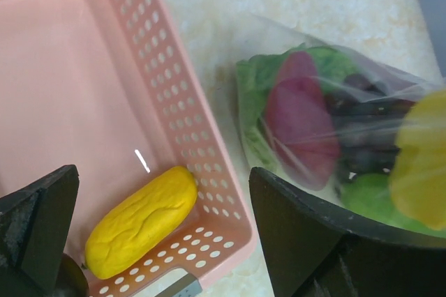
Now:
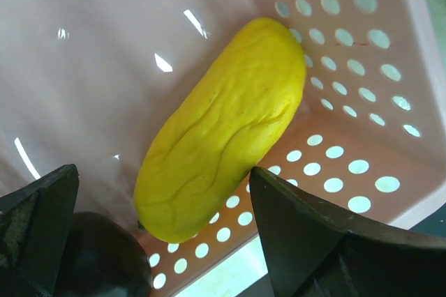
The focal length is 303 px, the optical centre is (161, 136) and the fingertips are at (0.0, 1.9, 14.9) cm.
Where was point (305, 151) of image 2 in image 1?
[193, 235]
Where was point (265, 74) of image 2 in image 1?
[175, 186]
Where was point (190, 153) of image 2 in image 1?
[130, 217]
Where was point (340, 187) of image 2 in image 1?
[207, 248]
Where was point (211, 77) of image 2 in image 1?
[148, 185]
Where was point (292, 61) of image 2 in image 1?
[189, 182]
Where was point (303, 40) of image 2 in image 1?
[199, 183]
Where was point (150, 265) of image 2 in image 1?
out of view
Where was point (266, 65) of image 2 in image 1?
[176, 183]
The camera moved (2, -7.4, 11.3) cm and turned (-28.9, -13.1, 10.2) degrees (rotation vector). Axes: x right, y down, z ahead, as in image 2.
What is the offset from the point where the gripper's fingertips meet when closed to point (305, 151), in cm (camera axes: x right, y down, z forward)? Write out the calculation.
In image 1: (193, 235)
Lens distortion: small
Without the rotation = (193, 235) rotated by (28.9, 13.1, -10.2) degrees = (269, 65)
Parallax in y = 65 - 151 = -86 px
Pixels from centre = 65 - 136 = -71 px
Depth = (focal length * move down - pixels from centre * move ahead) / parallax = (303 * (-7.4) - (-71) * 11.3) / (-86) = (-2242.2 - (-802.3)) / (-86) = -1439.9 / (-86) = 16.7 cm
Right of the camera = (x - centre x) * depth / focal length = (305 - 161) * 16.7 / 303 = 7.9 cm
Down from the camera = (y - centre y) * depth / focal length = (151 - 136) * 16.7 / 303 = 0.8 cm
Offset = (right, down, depth) - fingertips = (7.9, 0.8, 16.7) - (0.0, 1.9, 14.9) = (7.9, -1.1, 1.8) cm
Would closing now pinch that exact spot? no
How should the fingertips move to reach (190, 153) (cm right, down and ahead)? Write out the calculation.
In image 1: (130, 217)
Lens distortion: small
Without the rotation = (130, 217) rotated by (28.9, 13.1, -10.2) degrees = (202, 59)
Parallax in y = 59 - 153 = -94 px
Pixels from centre = 59 - 136 = -77 px
Depth = (focal length * move down - pixels from centre * move ahead) / parallax = (303 * (-7.4) - (-77) * 11.3) / (-94) = (-2242.2 - (-870.1)) / (-94) = -1372.1 / (-94) = 14.6 cm
Right of the camera = (x - centre x) * depth / focal length = (190 - 161) * 14.6 / 303 = 1.4 cm
Down from the camera = (y - centre y) * depth / focal length = (153 - 136) * 14.6 / 303 = 0.8 cm
Offset = (right, down, depth) - fingertips = (1.4, 0.8, 14.6) - (0.0, 1.9, 14.9) = (1.4, -1.1, -0.3) cm
Would closing now pinch that exact spot? maybe
